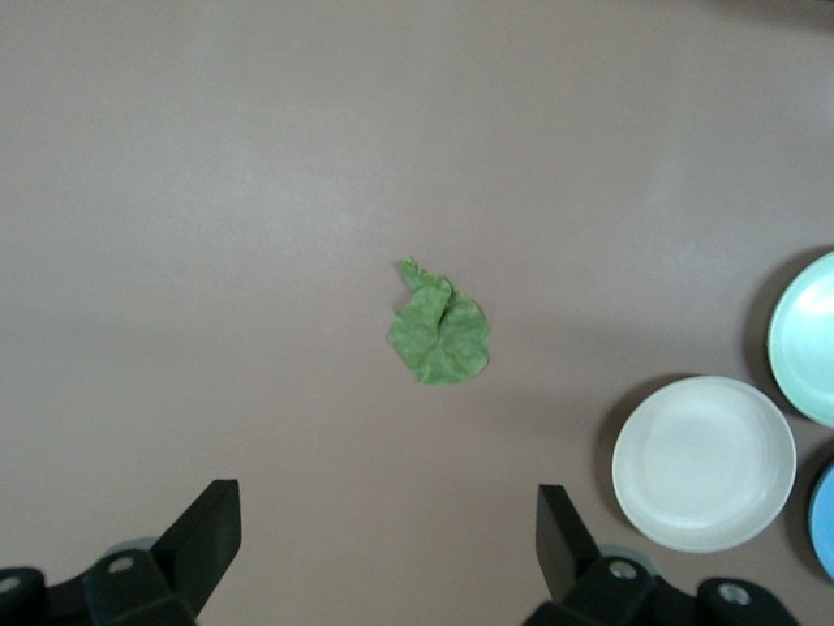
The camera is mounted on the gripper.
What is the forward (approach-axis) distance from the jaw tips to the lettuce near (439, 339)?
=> 40.2cm
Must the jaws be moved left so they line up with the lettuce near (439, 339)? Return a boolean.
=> False
